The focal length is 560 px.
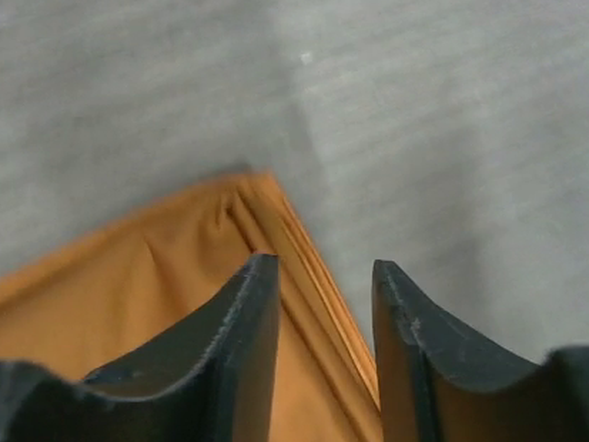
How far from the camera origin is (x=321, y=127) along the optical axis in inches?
7.79

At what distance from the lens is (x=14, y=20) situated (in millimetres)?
169

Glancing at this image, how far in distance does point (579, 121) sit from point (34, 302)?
0.710 feet

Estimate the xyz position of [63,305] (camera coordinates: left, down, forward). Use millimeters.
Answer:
(77, 28, 193)

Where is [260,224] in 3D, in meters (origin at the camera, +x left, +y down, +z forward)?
(0.012, 0.001, 0.200)

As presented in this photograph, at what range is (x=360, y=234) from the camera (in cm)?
21.2

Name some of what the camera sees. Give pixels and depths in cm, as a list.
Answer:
- napkin (163, 284): 19.8 cm

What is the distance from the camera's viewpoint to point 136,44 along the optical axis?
0.583 ft

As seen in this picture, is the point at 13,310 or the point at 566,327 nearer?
the point at 13,310

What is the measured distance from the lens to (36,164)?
18.0 cm

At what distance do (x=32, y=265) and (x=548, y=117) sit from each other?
0.20m

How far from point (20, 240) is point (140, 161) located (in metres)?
0.04

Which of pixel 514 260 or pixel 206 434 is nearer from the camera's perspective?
pixel 206 434

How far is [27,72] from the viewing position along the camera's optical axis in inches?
6.81

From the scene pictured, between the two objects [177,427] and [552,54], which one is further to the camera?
[552,54]

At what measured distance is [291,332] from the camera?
8.41 inches

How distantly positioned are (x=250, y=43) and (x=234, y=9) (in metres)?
0.01

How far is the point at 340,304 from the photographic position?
21.5 cm
